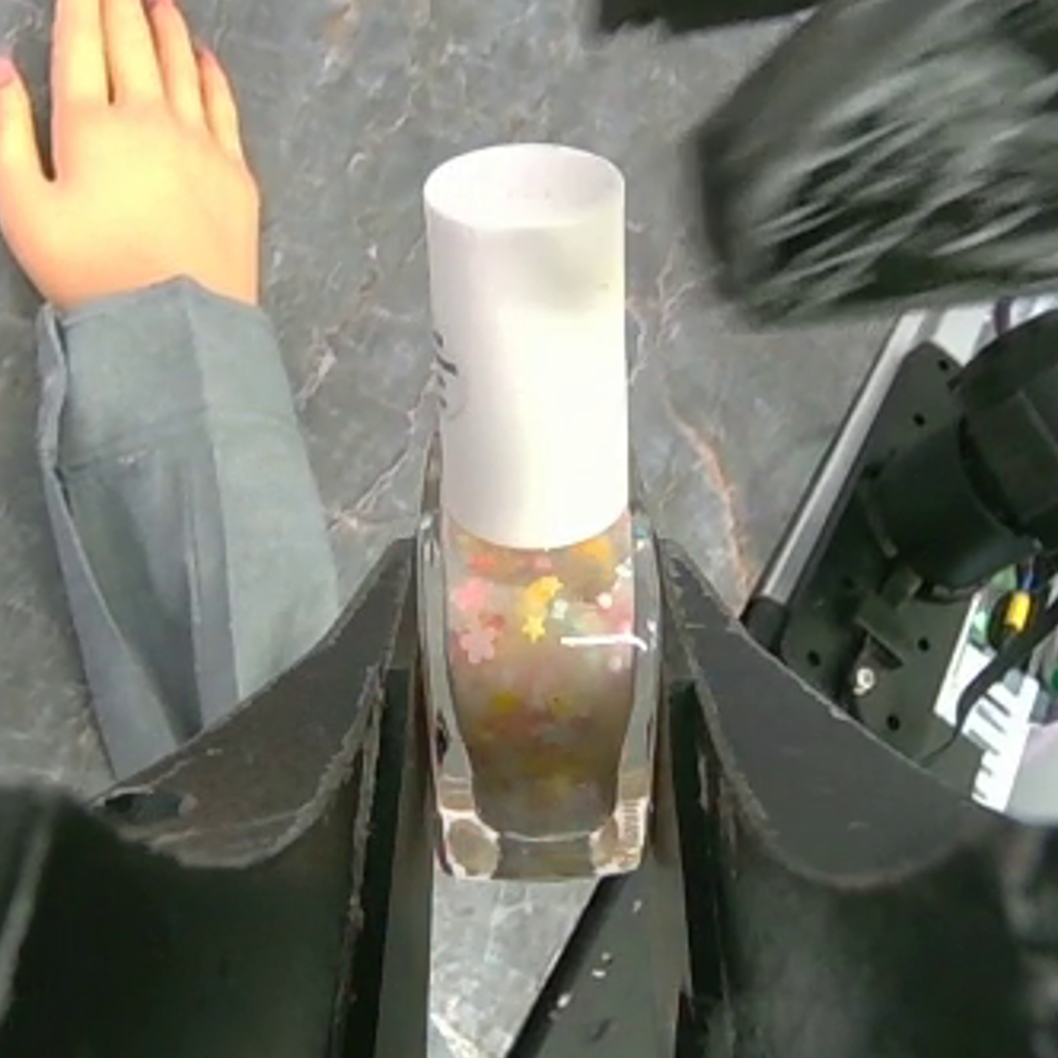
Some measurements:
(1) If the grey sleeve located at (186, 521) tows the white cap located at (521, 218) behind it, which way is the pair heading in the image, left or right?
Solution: left
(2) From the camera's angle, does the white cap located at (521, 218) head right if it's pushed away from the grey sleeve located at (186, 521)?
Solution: yes
